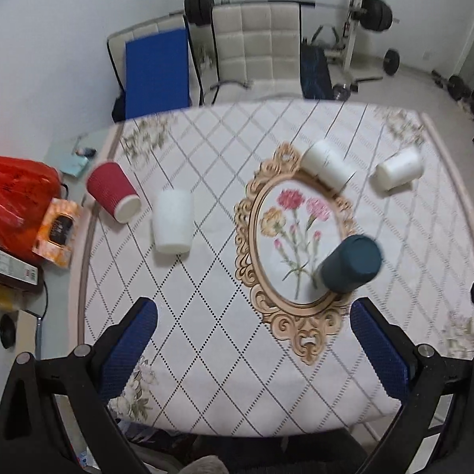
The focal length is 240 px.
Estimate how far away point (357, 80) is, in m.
1.701
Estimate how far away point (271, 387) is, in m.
0.314
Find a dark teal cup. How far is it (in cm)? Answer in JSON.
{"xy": [351, 265], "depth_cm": 27.9}
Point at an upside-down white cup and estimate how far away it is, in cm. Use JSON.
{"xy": [172, 221], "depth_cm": 36.3}
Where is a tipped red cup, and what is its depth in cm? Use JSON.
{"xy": [113, 192], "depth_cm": 38.8}
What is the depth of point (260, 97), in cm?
100.2
